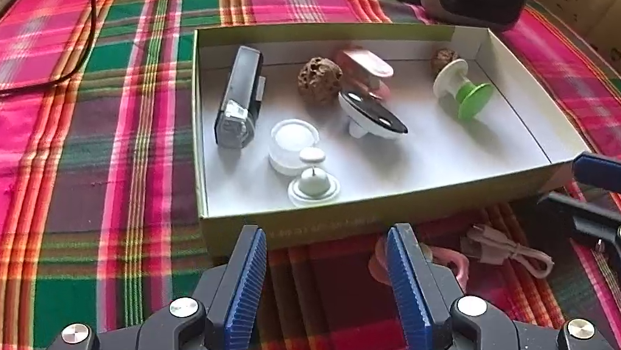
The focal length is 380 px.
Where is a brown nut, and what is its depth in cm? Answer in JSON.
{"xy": [319, 82], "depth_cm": 22.7}
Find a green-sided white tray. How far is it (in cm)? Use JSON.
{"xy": [533, 115], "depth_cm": 25.6}
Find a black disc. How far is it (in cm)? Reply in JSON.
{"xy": [374, 115], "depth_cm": 21.5}
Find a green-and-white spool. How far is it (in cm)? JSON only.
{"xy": [463, 88], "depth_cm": 24.7}
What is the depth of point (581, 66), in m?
0.372
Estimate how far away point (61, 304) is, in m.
0.133
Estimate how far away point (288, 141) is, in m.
0.196
